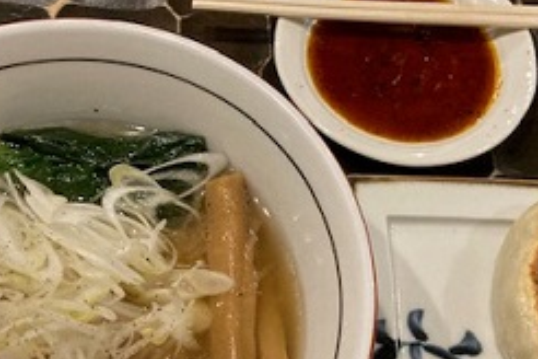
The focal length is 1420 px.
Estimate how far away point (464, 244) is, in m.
0.602
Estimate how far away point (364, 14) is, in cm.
65.6
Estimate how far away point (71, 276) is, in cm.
52.1
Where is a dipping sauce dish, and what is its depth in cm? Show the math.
Pixel: (405, 64)
Opposite edges: (278, 20), (530, 103)
Apparent span = √((530 - 278)² + (103 - 20)²) = 265 px
True span ≈ 12.2 cm
Depth = focal length × true span / apparent span = 1420 × 12.2 / 265 = 65.4 cm
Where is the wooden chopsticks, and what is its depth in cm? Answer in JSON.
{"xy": [416, 14], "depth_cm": 65.9}
